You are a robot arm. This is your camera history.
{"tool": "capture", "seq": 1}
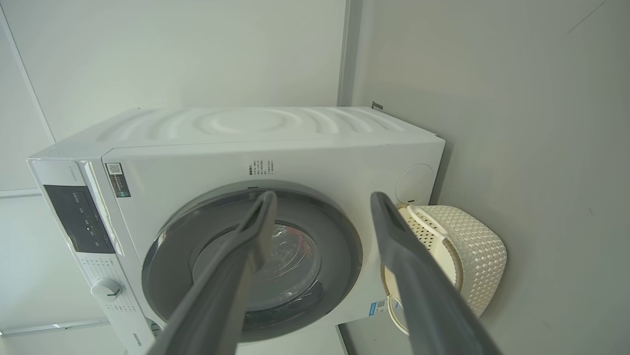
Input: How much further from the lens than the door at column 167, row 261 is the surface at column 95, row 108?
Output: 382 millimeters.
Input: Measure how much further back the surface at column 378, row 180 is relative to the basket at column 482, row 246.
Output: 91 millimeters.
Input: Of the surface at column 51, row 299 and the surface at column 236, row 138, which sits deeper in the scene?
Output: The surface at column 51, row 299.
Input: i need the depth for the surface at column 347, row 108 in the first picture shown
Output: 664 millimeters.
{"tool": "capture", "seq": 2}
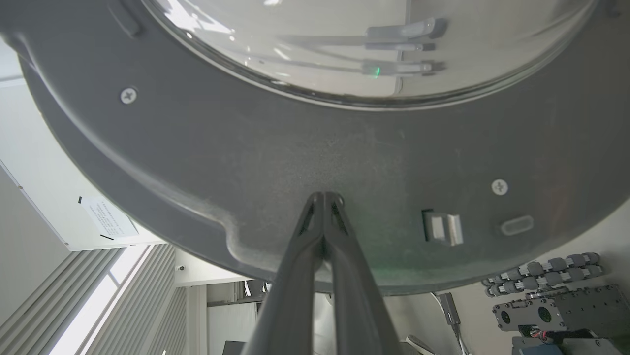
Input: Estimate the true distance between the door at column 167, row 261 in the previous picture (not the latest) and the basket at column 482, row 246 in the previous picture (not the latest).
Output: 548 millimeters.
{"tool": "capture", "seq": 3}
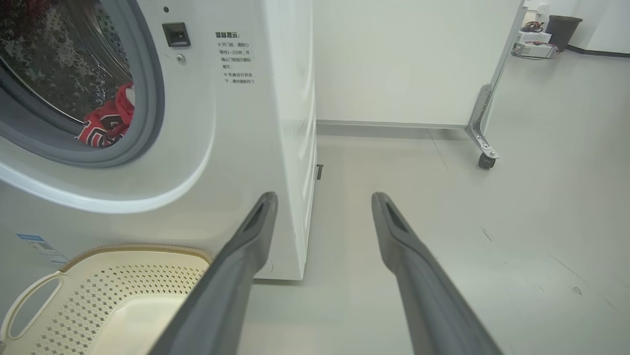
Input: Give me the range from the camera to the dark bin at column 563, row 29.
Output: 1891 millimeters.
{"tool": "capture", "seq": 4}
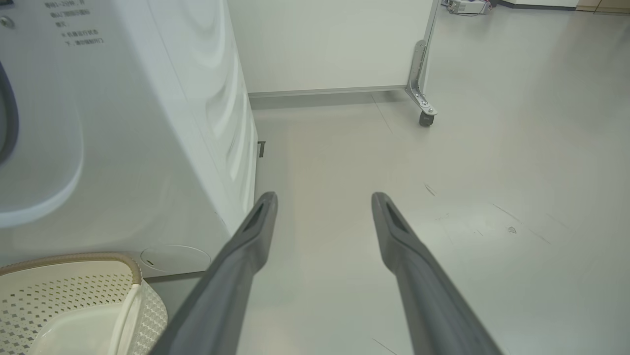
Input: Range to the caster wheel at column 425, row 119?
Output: 785 millimeters.
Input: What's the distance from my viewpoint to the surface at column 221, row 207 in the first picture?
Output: 416 millimeters.
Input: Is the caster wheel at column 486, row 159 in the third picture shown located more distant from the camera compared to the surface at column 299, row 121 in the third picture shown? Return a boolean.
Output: True
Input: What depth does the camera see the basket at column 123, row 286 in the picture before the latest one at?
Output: 442 millimeters.
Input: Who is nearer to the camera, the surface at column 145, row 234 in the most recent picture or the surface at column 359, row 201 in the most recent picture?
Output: The surface at column 145, row 234 in the most recent picture.
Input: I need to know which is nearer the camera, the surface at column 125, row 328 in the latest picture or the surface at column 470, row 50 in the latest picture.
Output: The surface at column 125, row 328 in the latest picture.
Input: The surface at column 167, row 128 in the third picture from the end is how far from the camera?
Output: 118 millimeters.
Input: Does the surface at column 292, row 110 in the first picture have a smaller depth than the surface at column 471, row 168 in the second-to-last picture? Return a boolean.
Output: True
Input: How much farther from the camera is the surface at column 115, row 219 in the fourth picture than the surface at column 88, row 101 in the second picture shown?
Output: 181 millimeters.
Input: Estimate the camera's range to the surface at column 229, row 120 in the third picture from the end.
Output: 124 millimeters.
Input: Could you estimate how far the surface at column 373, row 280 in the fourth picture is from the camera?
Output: 446 millimeters.
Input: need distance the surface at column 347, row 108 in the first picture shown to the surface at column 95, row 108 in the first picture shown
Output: 864 millimeters.
